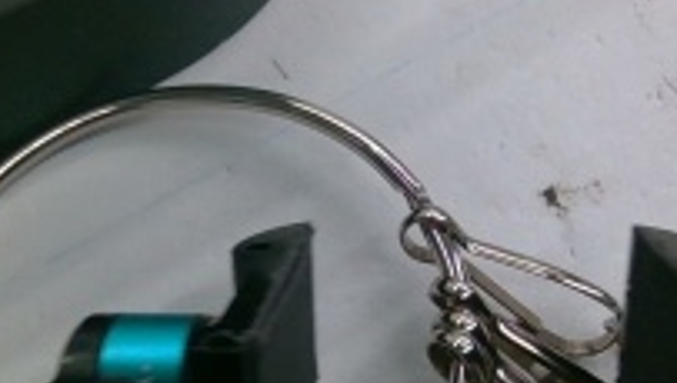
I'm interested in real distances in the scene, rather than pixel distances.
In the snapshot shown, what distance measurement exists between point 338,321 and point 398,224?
2.1 centimetres

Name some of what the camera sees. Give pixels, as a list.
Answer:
- large silver key ring (145, 124)

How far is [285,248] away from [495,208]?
0.189ft

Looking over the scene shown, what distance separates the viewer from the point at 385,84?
144mm

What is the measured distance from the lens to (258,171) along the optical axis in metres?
0.13

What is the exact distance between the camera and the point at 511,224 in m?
0.13

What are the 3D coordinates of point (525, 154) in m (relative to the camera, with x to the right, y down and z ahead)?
(0.036, -0.007, 0.139)

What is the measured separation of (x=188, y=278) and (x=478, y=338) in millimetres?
50

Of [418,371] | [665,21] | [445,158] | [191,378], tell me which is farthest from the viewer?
[665,21]

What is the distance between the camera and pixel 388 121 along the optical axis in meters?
0.14

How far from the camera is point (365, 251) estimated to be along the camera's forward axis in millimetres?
126

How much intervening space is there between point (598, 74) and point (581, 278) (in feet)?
0.16

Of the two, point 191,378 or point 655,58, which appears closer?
point 191,378

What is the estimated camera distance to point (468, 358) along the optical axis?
0.10 metres

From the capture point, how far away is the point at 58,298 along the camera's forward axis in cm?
11.8

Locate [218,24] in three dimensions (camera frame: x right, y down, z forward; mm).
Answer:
(-22, -31, 141)

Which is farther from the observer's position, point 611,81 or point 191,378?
point 611,81

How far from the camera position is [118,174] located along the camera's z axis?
0.427 feet
